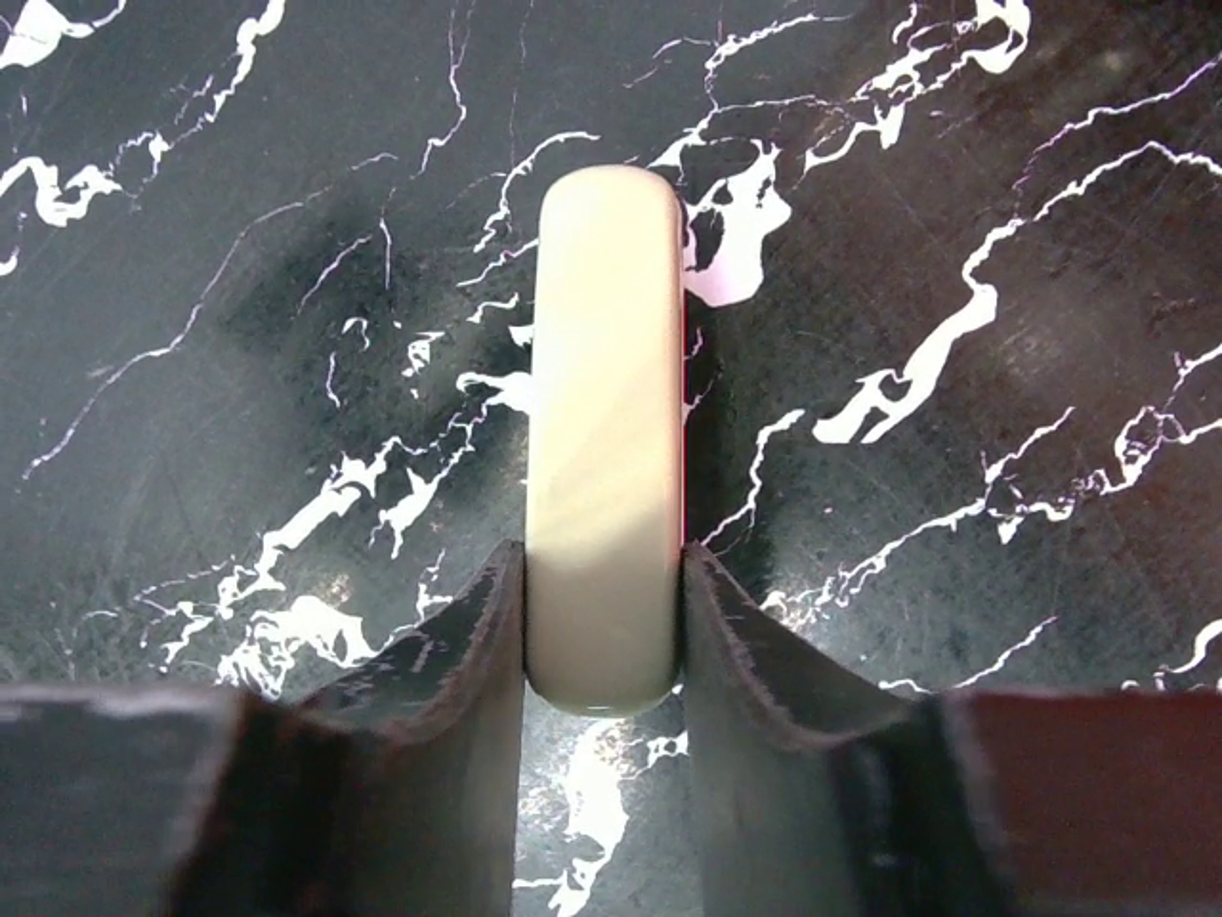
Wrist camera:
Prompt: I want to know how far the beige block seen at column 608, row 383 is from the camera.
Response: 13.5 cm

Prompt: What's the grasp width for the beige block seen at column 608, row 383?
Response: 2.7 cm

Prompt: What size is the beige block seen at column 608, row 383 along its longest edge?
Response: 10.2 cm

